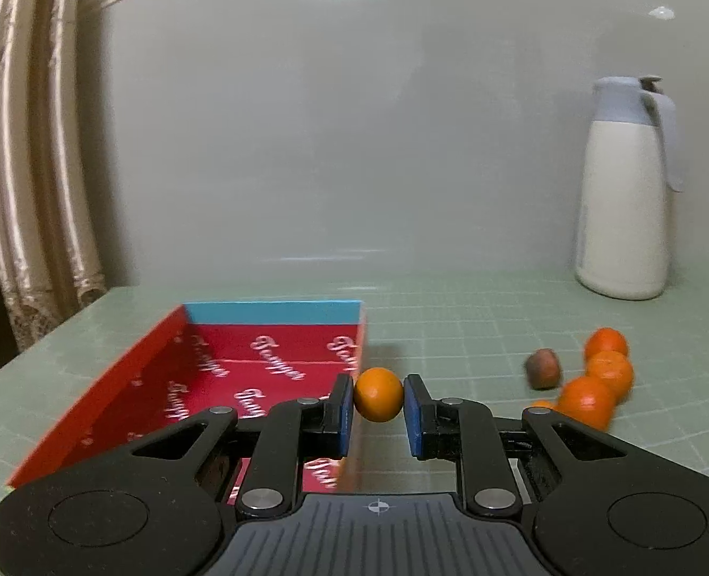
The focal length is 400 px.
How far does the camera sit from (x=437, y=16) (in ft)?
1.427

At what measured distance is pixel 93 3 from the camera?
18.86 inches

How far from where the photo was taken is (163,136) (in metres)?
0.555

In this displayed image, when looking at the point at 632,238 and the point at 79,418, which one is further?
the point at 632,238

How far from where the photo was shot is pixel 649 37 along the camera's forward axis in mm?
373

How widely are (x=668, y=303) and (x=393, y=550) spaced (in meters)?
0.495

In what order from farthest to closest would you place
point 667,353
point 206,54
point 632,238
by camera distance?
1. point 206,54
2. point 632,238
3. point 667,353

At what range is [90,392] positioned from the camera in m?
0.207

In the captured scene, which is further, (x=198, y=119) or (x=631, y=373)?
(x=198, y=119)

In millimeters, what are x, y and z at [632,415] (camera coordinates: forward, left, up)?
(223, -198, -93)

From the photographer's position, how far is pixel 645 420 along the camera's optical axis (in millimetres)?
216

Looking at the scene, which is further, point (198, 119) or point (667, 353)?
point (198, 119)

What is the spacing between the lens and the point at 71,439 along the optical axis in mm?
180

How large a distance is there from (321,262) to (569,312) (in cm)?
34.8

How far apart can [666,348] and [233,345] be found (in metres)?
0.409

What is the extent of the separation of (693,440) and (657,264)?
265 mm

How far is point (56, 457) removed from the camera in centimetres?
16.3

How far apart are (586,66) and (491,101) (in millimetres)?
157

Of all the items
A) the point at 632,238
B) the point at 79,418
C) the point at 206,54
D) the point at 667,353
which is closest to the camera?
the point at 79,418

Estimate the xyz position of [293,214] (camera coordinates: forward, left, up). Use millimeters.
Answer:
(564, 88, 106)

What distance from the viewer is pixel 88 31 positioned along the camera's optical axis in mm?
502

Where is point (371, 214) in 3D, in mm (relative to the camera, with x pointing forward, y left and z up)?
(545, -23, 102)

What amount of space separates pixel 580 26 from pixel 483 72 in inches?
6.75
